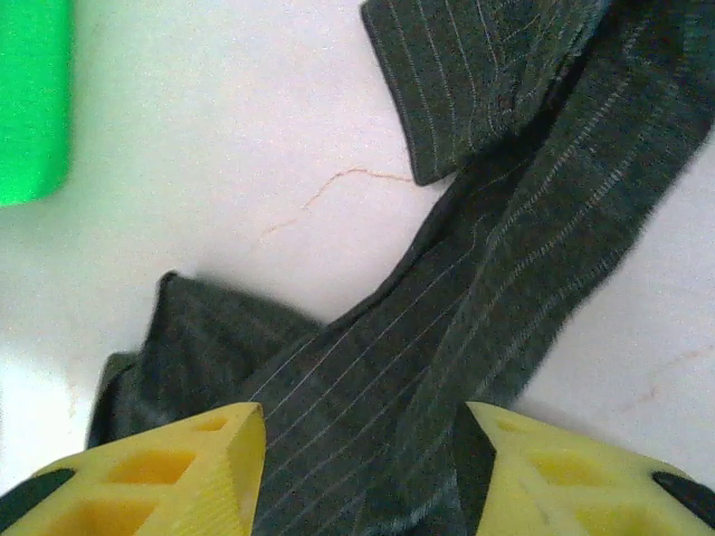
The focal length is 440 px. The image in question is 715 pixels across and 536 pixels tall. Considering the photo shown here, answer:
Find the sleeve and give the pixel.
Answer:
[503, 257]

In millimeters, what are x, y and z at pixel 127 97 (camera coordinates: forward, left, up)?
(279, 146, 109)

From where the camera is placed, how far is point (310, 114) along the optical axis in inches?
8.56

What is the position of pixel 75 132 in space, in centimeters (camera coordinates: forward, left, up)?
(30.8, 19.8, 9.6)

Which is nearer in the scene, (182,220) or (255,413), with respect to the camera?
(255,413)

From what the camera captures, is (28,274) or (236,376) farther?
(28,274)

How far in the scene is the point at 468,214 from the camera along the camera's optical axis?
0.177m

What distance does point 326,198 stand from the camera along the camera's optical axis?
0.711ft

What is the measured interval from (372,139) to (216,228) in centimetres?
10.7

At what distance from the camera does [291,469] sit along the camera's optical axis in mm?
207

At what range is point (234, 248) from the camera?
24.7 cm

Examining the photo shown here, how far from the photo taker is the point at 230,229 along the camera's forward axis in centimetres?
24.7

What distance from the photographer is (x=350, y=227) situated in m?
0.212

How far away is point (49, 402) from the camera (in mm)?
353

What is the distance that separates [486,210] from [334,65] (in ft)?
0.338

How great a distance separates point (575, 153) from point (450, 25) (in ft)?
0.245

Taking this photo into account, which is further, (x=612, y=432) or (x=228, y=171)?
(x=228, y=171)

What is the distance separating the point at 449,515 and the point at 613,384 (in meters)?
0.082
